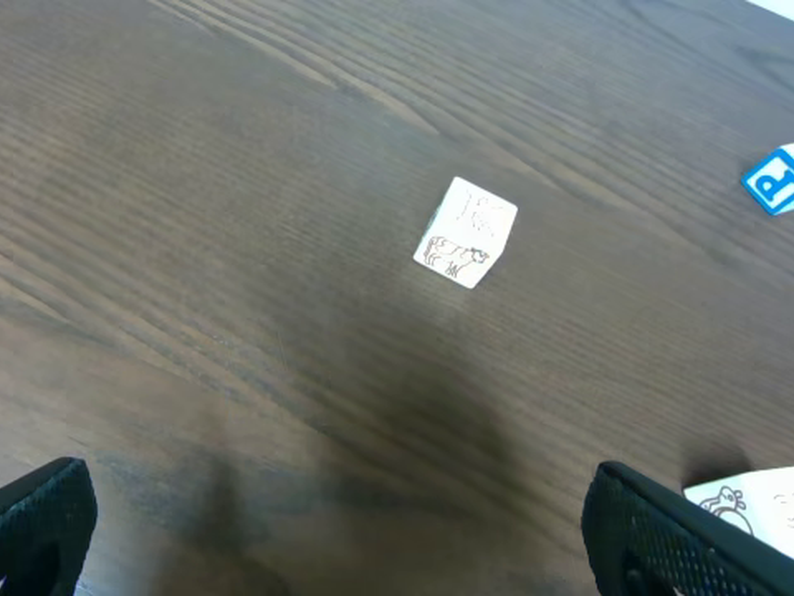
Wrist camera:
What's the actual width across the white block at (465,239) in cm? 3.1 cm
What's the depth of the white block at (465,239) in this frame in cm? 21.7 cm
